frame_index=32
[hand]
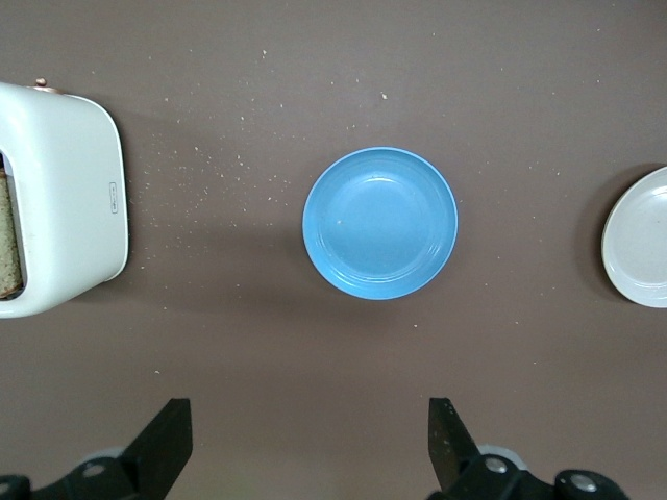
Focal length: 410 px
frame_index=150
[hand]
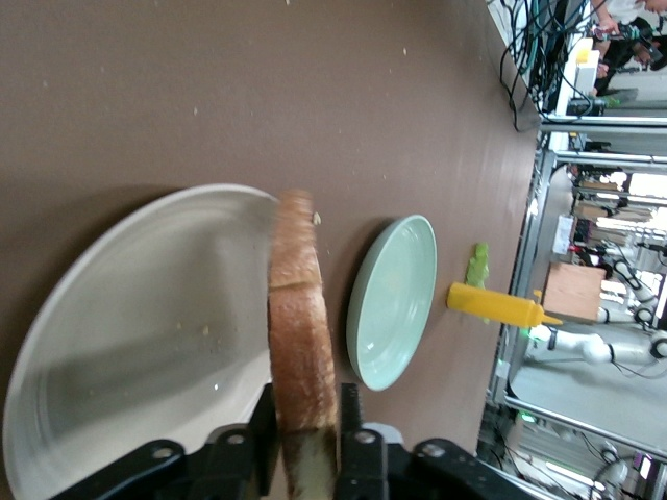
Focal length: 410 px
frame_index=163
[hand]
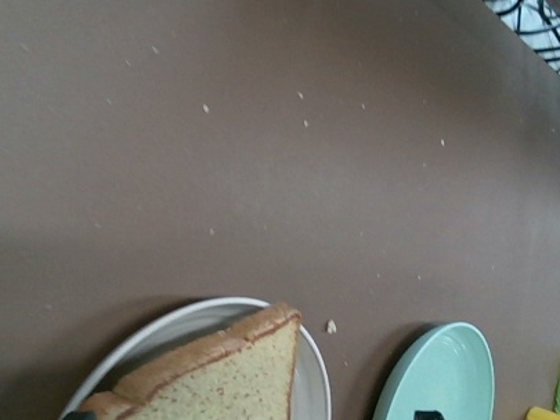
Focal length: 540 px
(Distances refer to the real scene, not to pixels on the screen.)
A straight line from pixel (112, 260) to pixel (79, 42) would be 0.108 m long.
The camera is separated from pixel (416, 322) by 0.487 m.
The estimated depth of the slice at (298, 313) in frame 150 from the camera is 0.130 m.
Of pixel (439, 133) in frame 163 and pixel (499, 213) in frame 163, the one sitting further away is pixel (499, 213) in frame 163.
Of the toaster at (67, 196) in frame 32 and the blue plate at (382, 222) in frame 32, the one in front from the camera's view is the toaster.
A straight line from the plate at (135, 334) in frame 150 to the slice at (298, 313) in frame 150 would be 0.120 m long.
